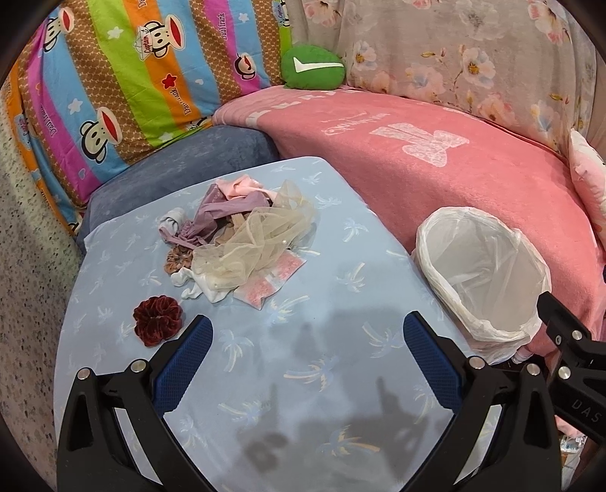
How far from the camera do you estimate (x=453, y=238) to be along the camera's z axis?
372 millimetres

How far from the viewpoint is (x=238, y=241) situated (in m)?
0.257

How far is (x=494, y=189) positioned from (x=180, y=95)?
3.692ft

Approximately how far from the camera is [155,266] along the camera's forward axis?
344 millimetres

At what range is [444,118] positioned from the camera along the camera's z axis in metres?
0.630

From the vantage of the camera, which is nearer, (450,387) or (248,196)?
(450,387)

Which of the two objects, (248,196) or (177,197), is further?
(177,197)

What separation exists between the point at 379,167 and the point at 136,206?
0.659m

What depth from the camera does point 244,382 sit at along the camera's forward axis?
21.3 centimetres

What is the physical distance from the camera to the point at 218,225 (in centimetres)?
30.8

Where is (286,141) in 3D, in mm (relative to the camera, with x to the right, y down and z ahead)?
(-54, -329, 685)

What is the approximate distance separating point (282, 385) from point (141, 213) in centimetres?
52.1

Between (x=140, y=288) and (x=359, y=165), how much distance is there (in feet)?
1.691

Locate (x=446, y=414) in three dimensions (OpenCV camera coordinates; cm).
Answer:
(14.6, 17.4, 15.8)

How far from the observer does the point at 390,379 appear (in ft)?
0.657

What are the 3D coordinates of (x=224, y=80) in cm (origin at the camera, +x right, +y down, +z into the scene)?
(-36.9, -76.8, 84.4)

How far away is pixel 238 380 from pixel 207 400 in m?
0.045

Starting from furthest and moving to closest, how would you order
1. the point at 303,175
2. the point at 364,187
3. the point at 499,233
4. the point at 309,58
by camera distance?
the point at 309,58 > the point at 364,187 > the point at 303,175 > the point at 499,233

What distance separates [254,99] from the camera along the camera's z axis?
36.44 inches

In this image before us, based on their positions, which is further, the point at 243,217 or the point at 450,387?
the point at 243,217

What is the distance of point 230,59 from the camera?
784 millimetres

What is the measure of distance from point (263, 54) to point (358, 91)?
0.529 meters

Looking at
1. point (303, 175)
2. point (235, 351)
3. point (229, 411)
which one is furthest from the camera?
point (303, 175)
